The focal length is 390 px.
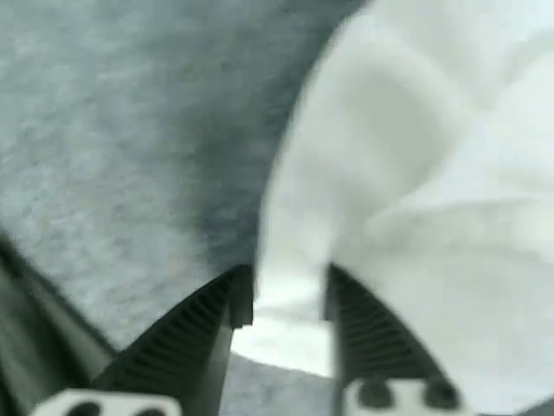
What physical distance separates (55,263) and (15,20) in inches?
2.77

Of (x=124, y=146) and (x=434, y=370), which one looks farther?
(x=124, y=146)

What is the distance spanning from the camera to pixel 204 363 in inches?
3.53

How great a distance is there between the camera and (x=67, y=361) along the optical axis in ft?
0.436

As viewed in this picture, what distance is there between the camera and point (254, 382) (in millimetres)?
141

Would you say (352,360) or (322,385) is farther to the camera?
(322,385)

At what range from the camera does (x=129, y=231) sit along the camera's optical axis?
121mm

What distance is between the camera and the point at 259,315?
4.90 inches

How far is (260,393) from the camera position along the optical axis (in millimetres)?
142

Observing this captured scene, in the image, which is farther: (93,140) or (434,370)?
(93,140)

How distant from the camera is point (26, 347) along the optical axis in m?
0.130

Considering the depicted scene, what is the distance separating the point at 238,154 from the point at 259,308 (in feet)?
0.160

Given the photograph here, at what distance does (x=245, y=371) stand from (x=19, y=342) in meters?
0.075

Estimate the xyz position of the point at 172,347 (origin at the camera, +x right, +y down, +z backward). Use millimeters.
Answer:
(-23, 34, -93)

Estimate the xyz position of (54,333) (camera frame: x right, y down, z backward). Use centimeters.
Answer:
(-7.1, 4.3, -13.1)

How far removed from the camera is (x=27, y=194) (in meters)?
0.118

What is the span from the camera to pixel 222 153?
0.369 ft

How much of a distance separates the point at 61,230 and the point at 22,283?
2.3 centimetres

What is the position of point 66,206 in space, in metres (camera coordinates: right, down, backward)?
(-0.061, 0.001, -0.119)

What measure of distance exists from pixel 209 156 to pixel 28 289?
0.074 metres
